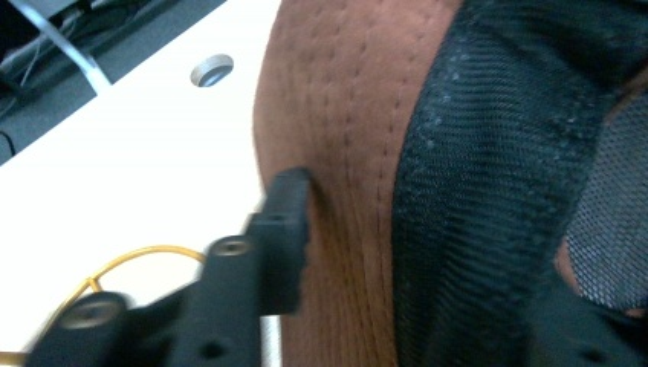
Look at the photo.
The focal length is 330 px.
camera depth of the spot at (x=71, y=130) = 35.4 centimetres
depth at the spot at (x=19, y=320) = 25.9 centimetres
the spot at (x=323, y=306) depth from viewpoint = 10.1 centimetres
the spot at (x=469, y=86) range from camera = 6.8 centimetres
